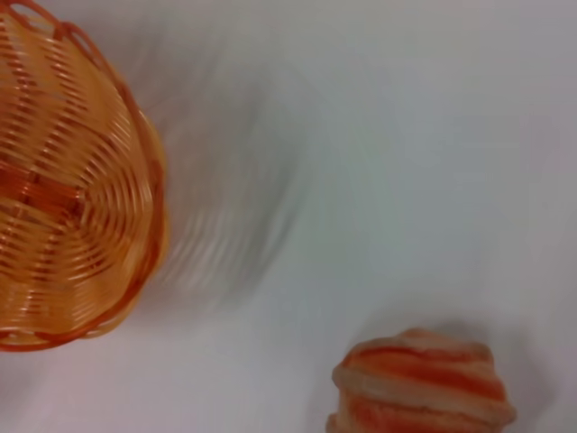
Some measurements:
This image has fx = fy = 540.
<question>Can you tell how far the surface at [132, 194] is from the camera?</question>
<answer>From the viewpoint of this photo, the surface at [132, 194] is 0.235 metres away.</answer>
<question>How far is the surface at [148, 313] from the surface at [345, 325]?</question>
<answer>The actual distance between the surface at [148, 313] and the surface at [345, 325] is close to 0.086 metres.</answer>
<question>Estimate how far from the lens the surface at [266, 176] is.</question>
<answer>In this image, the depth of the surface at [266, 176] is roughly 0.234 metres.</answer>
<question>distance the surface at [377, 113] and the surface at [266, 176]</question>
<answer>A string stretched from the surface at [377, 113] to the surface at [266, 176] would measure 0.054 metres.</answer>
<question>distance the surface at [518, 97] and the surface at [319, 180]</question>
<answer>Measured in 3D, the distance from the surface at [518, 97] to the surface at [319, 180] is 0.084 metres.</answer>
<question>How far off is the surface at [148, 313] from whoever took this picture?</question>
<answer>The scene depth at the surface at [148, 313] is 0.237 metres.</answer>
